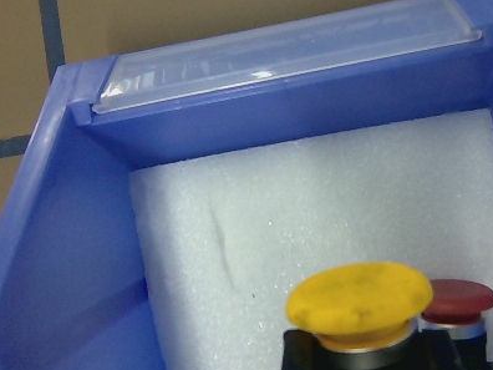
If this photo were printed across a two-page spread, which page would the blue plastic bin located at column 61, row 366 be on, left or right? left
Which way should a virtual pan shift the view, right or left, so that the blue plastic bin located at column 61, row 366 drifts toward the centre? left
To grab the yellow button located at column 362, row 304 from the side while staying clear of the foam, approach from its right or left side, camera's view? right
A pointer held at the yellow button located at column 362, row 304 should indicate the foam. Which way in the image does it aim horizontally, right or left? left
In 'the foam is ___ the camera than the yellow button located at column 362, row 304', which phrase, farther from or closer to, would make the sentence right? farther from
